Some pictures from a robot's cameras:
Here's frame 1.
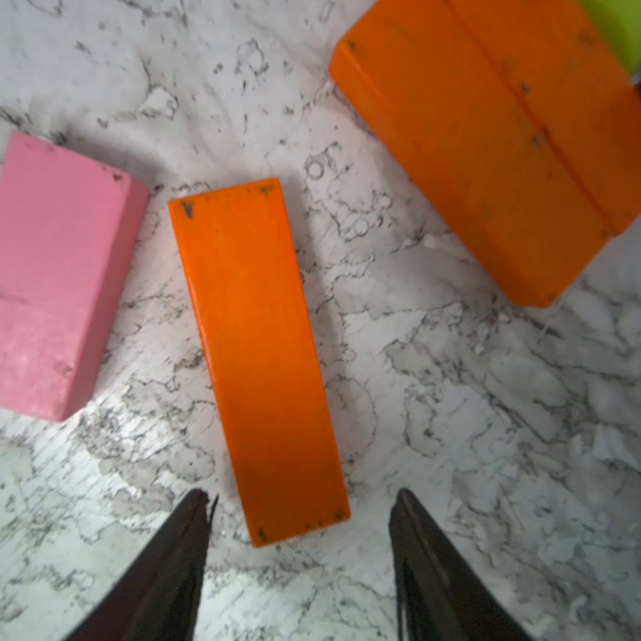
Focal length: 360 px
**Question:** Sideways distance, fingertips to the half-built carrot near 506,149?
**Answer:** It's 54 millimeters right.

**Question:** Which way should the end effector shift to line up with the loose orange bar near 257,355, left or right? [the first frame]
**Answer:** Pretty sure it's left.

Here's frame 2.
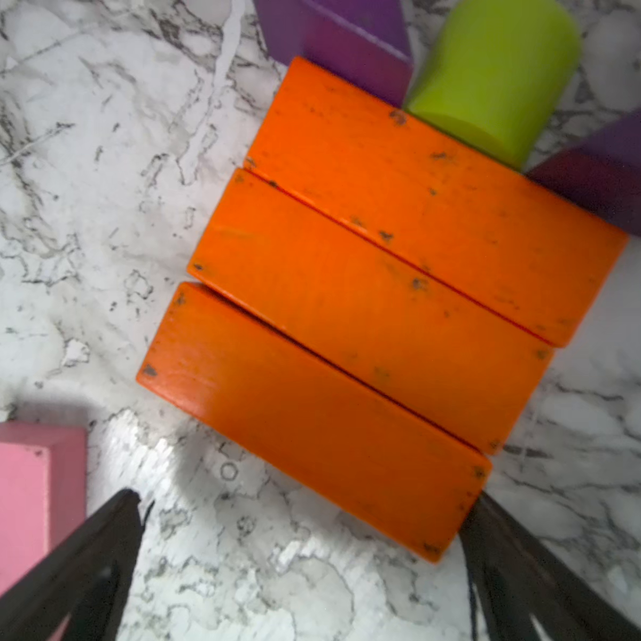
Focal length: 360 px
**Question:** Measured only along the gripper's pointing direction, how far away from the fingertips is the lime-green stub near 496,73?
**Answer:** Roughly 34 millimeters.

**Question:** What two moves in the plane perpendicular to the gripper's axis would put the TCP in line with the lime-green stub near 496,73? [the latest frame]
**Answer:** 43 millimeters right and 97 millimeters up, then it's aligned.

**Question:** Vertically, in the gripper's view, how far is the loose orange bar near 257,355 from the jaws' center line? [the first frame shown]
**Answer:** Moving 36 millimeters up aligns it.

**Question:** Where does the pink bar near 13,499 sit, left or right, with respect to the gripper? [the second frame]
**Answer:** Going by the photo, left.

